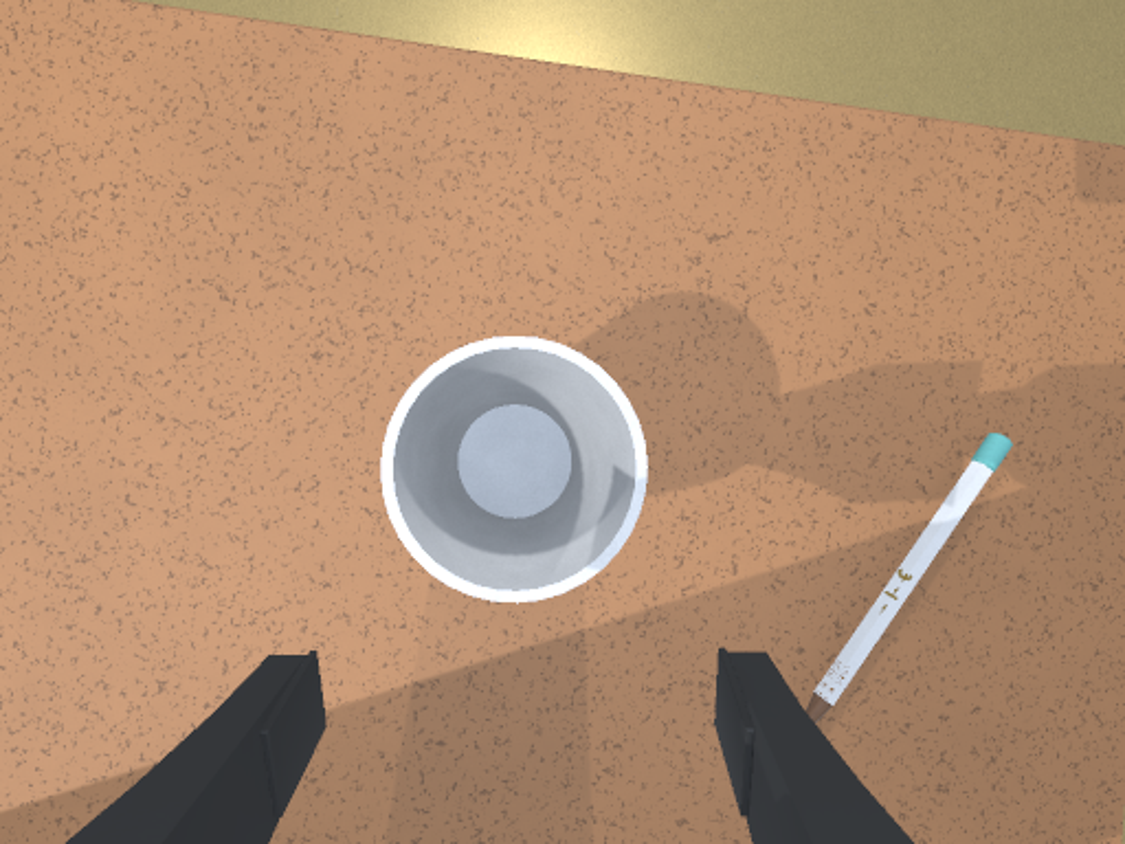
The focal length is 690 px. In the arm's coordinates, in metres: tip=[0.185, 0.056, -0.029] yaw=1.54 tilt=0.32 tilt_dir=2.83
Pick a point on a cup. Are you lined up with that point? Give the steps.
Cup: pixel (515, 469)
Where the gripper would land: (516, 600)
Error right in the picture ≈ 0.001 m
Error up in the picture ≈ 0.031 m
Picture right, in the arm's axes = (cos(yaw), sin(yaw)) = (cos(1.54), sin(1.54)) = (0.031, 1.000)
Picture up, in the arm's axes = (-sin(yaw), cos(yaw)) = (-1.000, 0.031)
Move = error right × picture right + error up × picture up = 0.001 × (0.031, 1.000) + 0.031 × (-1.000, 0.031) = (-0.031, 0.002) m
Target = tip + move = (0.185, 0.056) + (-0.031, 0.002) = (0.154, 0.058) m
Distance to move = √((-0.031)² + 0.002²) = 0.031 m
Lined up (within 0.02 m)? 0.031 ≥ 0.02, so no
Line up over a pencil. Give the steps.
Pencil: pixel (908, 574)
Where the gripper would land: (516, 600)
Error right in the picture ≈ 0.147 m
Error up in the picture ≈ -0.010 m (measured in the arm's xy plane; from this camera angle, the point appears above the landing spot)
Picture right, in the arm's axes = (cos(yaw), sin(yaw)) = (cos(1.54), sin(1.54)) = (0.031, 1.000)
Picture up, in the arm's axes = (-sin(yaw), cos(yaw)) = (-1.000, 0.031)
Move = error right × picture right + error up × picture up = 0.147 × (0.031, 1.000) + (-0.010) × (-1.000, 0.031) = (0.015, 0.147) m
Target = tip + move = (0.185, 0.056) + (0.015, 0.147) = (0.200, 0.203) m
Distance to move = √(0.015² + 0.147²) = 0.148 m
Lined up before moving (within 0.02 m)? 0.148 ≥ 0.02, so no
